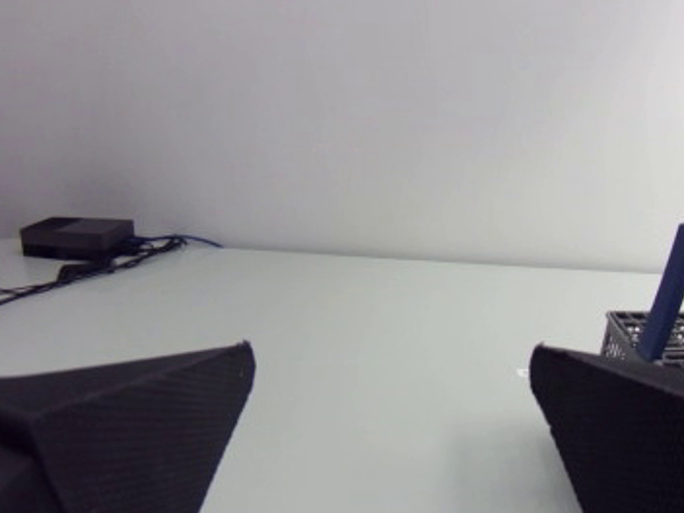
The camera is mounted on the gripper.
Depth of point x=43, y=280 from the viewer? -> Estimated at 63.4 centimeters.
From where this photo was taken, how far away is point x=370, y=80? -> Approximately 72.5 centimeters.
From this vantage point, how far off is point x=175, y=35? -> It's about 73.7 centimeters away.
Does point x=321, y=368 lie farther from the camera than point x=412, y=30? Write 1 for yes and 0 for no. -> 0
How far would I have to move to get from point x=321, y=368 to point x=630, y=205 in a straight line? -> Roughly 67.8 centimeters in a straight line.
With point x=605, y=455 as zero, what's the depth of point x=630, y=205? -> The gap is 65.7 centimeters.
